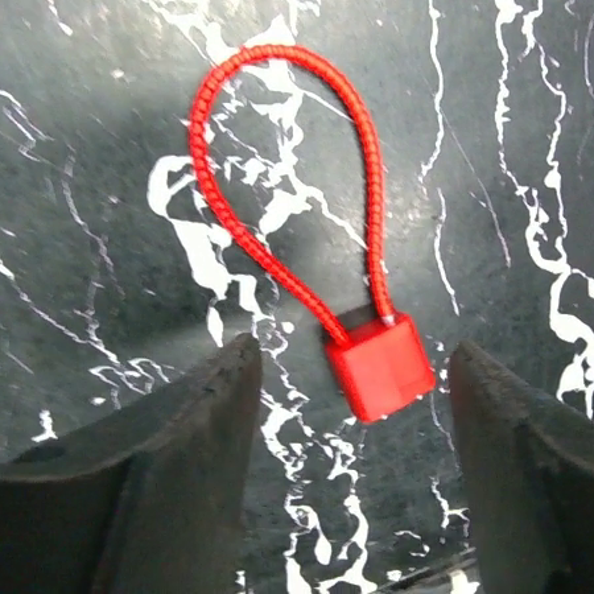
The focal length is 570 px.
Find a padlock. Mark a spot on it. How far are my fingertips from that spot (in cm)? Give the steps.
Where the fingertips would meet: at (352, 350), depth ≈ 14.9 cm
Padlock: at (382, 366), depth ≈ 21.2 cm
Ahead = object depth - fingertip depth = 21.2 - 14.9 = 6.3 cm
Right of the fingertips ≈ 1.0 cm
Down from the fingertips ≈ 1.3 cm
Total distance = √(ahead² + right² + down²) = √(6.3² + 1.0² + 1.3²) = 6.5 cm
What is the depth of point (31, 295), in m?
0.19
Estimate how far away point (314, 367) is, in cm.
22.7
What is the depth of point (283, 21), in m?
0.18
